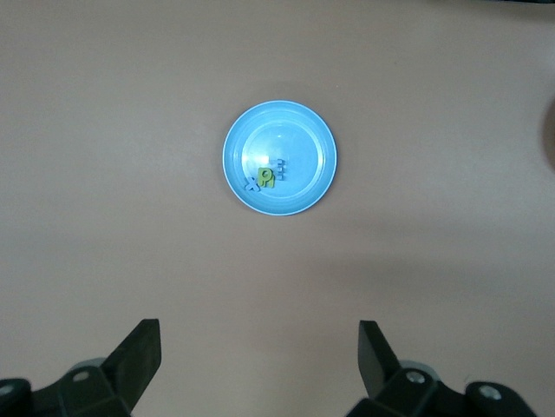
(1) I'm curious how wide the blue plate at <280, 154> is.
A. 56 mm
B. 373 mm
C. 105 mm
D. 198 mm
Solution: D.
